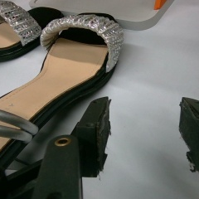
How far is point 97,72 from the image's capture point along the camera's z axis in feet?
0.56

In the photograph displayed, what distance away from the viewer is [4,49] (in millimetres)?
248

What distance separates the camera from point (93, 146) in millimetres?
74

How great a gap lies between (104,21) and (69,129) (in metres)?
0.10

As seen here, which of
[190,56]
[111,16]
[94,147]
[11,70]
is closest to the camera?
[94,147]

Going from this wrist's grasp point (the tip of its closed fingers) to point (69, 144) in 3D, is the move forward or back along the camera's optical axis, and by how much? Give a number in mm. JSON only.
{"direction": "back", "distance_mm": 40}

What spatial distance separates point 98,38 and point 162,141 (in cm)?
12.7

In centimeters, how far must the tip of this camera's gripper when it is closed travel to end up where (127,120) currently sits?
4.1

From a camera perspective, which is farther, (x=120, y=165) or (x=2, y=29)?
(x=2, y=29)

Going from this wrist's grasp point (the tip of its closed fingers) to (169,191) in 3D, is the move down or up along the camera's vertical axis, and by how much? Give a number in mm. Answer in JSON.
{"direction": "down", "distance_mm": 52}

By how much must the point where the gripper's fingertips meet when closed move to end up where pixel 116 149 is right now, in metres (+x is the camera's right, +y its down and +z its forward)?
(-0.014, 0.032, 0.027)

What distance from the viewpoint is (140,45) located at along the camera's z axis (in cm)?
19.9

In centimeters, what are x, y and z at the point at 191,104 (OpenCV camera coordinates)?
(4.4, 0.2, 8.1)

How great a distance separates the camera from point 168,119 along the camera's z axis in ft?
0.45

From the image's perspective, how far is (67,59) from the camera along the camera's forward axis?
0.20 metres

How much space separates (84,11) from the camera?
26.3cm

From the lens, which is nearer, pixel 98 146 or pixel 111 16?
pixel 98 146

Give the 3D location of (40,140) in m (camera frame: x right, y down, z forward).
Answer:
(-0.049, 0.035, 0.163)

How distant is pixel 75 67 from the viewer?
7.18 inches

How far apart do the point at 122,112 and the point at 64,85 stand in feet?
0.17

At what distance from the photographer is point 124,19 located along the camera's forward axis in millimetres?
221

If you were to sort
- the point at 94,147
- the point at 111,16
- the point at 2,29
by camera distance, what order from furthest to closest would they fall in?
the point at 2,29 → the point at 111,16 → the point at 94,147

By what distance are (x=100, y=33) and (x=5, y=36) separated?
167 millimetres

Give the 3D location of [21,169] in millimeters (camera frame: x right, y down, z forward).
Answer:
(-28, 25, 70)

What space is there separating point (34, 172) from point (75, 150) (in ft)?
0.06
